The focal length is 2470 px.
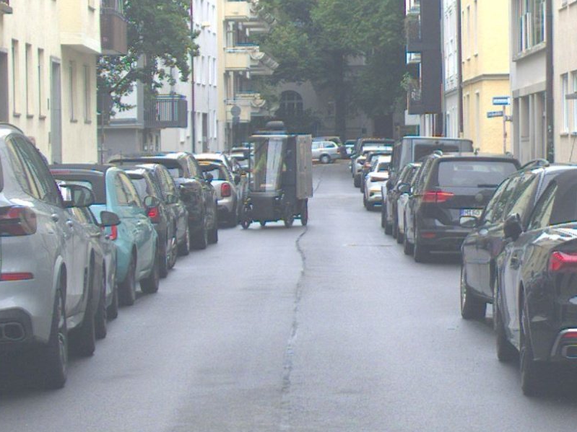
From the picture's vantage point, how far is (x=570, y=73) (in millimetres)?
58810

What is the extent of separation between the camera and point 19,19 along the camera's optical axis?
4696 centimetres

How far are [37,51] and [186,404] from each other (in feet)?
121

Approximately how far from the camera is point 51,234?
51.6 feet

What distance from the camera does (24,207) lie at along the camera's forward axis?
15.6 meters

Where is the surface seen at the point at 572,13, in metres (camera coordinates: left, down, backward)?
(-6.78, -4.82, -58.98)

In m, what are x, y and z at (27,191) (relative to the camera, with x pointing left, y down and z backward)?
(1.65, -0.16, -15.74)

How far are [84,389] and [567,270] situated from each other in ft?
12.1

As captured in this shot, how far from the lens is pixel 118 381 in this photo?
55.1 feet

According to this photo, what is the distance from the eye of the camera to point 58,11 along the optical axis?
5418 cm

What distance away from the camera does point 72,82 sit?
186 feet

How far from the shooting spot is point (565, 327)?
14349 millimetres

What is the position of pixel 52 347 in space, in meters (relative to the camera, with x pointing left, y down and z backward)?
(1.50, 0.84, -15.79)

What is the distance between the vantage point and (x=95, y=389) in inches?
635
